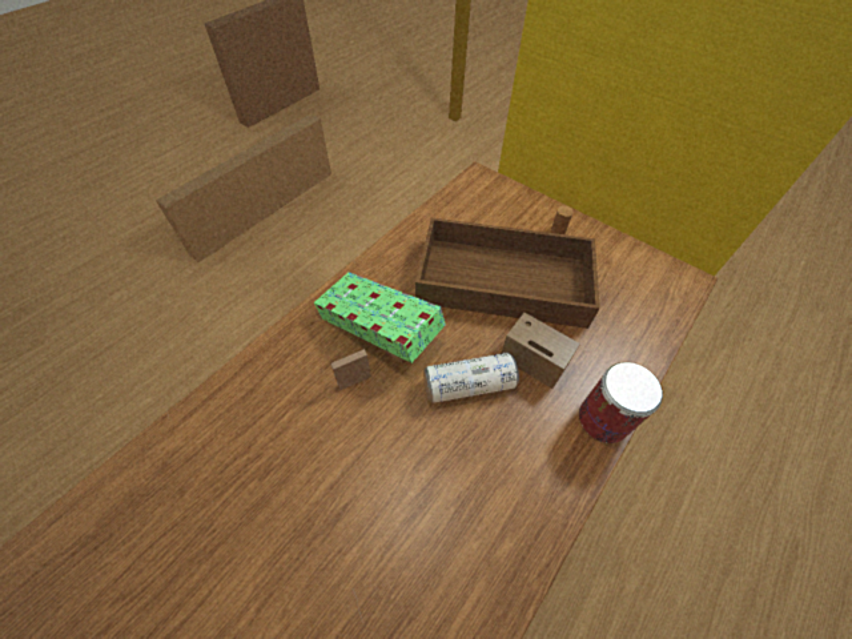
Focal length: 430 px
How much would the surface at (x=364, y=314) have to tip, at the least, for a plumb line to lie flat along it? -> 74°.
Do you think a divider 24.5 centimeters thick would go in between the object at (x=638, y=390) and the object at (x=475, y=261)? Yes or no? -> No.
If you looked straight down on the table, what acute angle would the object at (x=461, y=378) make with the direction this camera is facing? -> 77°.
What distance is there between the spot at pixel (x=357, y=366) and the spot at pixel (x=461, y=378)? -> 15.1 centimeters.
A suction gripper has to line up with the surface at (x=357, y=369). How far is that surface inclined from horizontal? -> 90°.
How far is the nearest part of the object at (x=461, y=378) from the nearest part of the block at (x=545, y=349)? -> 0.8 centimeters.
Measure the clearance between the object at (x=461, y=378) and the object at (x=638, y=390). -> 9.6 centimeters.
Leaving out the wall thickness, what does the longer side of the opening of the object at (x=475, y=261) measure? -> 28.3 centimeters.
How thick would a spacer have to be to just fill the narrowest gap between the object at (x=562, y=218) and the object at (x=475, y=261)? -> 5.5 centimeters.
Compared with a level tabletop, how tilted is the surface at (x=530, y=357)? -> 88°.
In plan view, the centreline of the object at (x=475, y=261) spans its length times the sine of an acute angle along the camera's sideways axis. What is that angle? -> 81°.
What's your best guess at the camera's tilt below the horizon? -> 55°.
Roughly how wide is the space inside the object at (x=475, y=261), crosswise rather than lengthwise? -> 14.5 centimeters.
